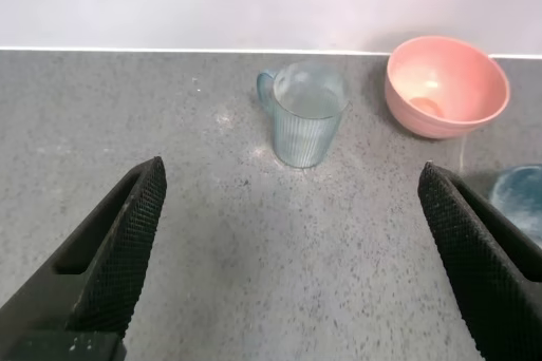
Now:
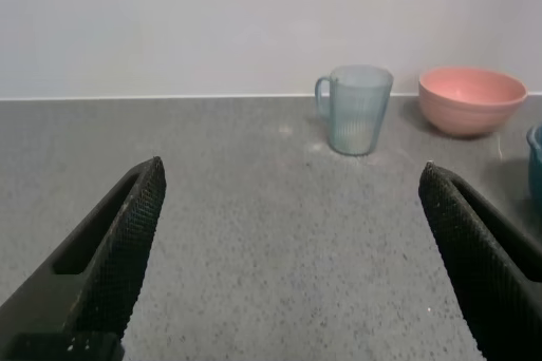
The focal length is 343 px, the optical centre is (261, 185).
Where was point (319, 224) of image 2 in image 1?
[253, 279]
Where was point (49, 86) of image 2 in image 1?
out of view
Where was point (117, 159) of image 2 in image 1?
[17, 173]
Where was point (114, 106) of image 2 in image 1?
[4, 66]
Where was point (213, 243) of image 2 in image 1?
[138, 311]
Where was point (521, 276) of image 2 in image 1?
on the gripper
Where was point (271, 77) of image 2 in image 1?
[206, 29]
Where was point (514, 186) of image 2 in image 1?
hidden
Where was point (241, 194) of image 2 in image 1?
[168, 233]
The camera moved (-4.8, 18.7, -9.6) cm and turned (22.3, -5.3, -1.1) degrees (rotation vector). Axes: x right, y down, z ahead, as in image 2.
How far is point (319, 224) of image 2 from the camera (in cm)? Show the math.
Same point in image 1: (253, 279)
Lens distortion: small
Corrected for the turn = (253, 279) rotated by (-22.3, 5.3, 1.1) degrees = (283, 450)
Disparity in y = 450 - 224 = 226 px
Pixels from centre = 450 - 185 = 265 px
Depth = (focal length * move down - pixels from centre * move ahead) / disparity = (343 * 18.7 - 265 * (-9.6)) / 226 = (6414.1 - (-2544)) / 226 = 8958.1 / 226 = 39.6 cm
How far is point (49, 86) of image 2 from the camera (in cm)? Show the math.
Same point in image 1: out of view, so can't triangulate
Depth: about 71.1 cm
